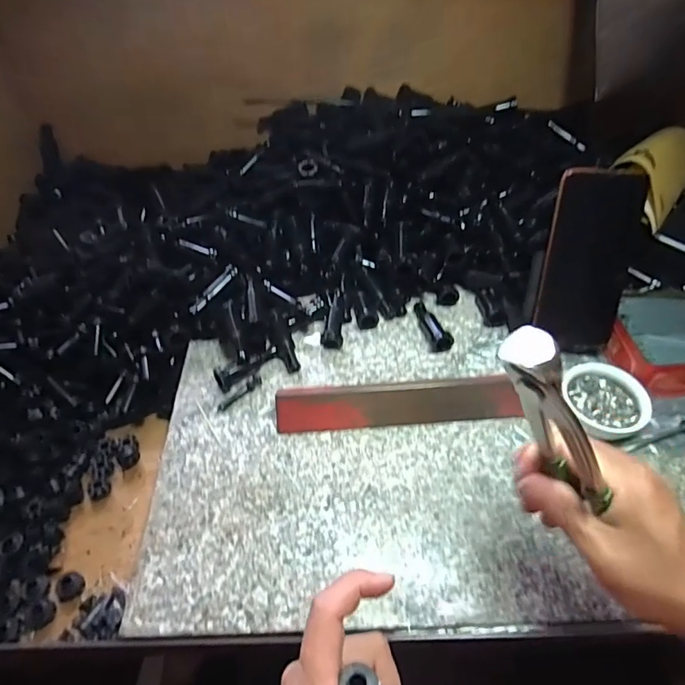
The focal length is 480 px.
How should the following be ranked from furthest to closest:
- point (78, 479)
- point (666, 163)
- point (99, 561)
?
point (666, 163)
point (78, 479)
point (99, 561)

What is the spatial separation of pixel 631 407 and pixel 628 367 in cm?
4.0

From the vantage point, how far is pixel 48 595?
1.226 ft

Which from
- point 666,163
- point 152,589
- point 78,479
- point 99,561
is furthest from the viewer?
point 666,163

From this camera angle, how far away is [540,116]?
647 millimetres

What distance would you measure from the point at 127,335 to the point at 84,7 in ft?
1.539

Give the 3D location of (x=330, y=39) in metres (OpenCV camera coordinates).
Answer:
(-0.016, -0.414, 0.640)

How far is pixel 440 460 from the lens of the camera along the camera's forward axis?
0.428 meters

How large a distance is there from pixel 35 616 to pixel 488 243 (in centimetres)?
55.6

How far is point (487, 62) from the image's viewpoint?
636 millimetres

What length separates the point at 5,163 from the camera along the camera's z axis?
619 millimetres

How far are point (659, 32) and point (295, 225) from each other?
45.9 centimetres

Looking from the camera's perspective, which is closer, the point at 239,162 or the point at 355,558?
the point at 355,558

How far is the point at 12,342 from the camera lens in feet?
1.469

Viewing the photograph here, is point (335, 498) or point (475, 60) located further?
point (475, 60)

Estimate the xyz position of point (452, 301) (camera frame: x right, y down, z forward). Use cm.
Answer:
(12.5, -4.8, 54.9)

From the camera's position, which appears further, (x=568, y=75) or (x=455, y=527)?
(x=568, y=75)

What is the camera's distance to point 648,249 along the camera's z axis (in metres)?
0.551

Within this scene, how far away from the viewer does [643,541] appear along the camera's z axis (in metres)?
0.252

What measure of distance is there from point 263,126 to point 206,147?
0.377 feet

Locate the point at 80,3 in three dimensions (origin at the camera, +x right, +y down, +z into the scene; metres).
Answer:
(-0.344, -0.444, 0.608)

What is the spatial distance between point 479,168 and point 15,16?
61.7 cm

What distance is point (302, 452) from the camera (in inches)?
17.04
